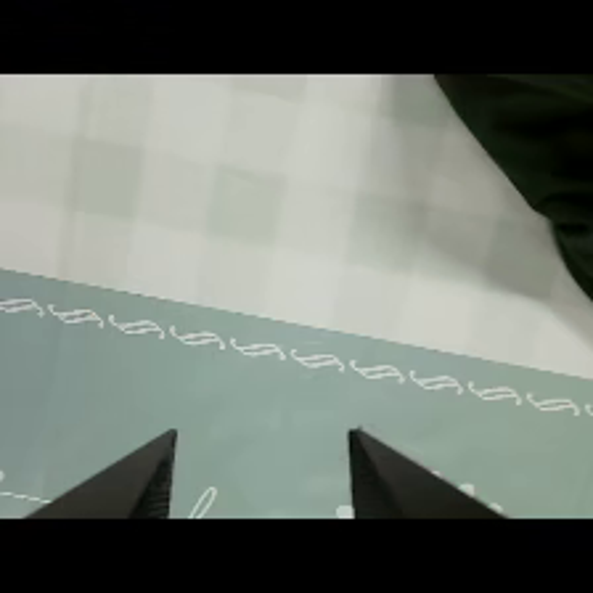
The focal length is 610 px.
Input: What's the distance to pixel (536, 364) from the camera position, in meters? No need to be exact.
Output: 0.37 m, roughly.
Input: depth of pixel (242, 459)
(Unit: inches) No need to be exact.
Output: 15 in from the camera.
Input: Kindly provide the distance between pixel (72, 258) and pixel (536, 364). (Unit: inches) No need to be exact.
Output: Estimated: 11 in.
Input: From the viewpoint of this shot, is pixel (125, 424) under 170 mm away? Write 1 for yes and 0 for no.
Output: 0
